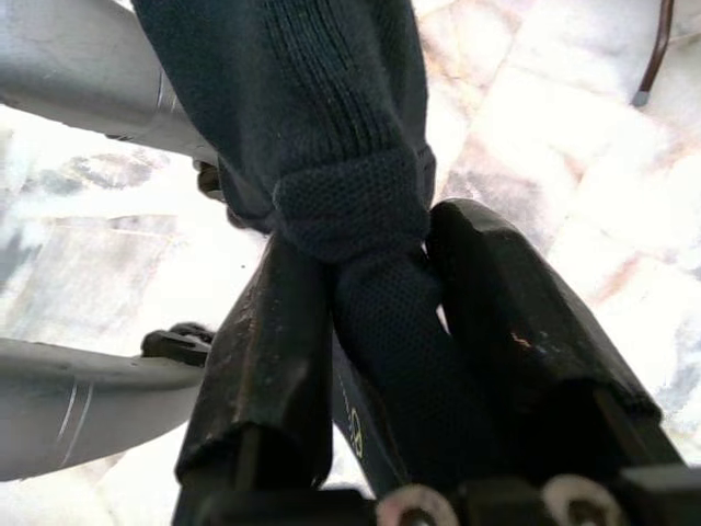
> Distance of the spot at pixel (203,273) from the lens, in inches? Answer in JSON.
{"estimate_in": 31.5}
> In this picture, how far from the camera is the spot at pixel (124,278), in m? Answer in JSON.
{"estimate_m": 0.806}
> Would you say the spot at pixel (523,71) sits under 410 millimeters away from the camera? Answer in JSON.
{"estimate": false}
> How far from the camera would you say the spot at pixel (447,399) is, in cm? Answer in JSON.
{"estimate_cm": 6.6}
